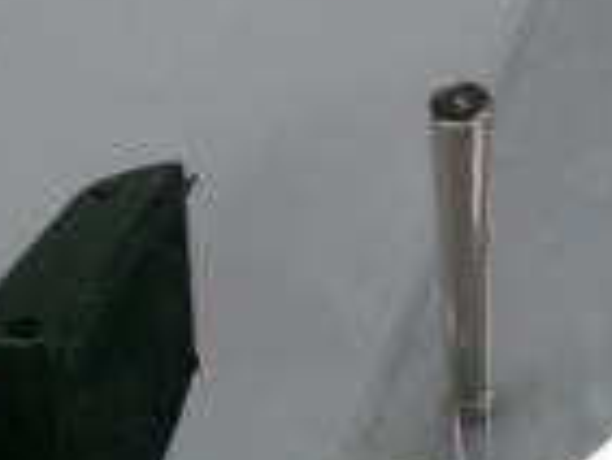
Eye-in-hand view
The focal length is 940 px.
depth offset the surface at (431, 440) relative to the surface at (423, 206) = -1 inch
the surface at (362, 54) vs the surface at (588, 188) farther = The surface at (362, 54)
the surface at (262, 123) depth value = 7 inches
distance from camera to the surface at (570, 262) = 6 inches
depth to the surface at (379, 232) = 6 inches
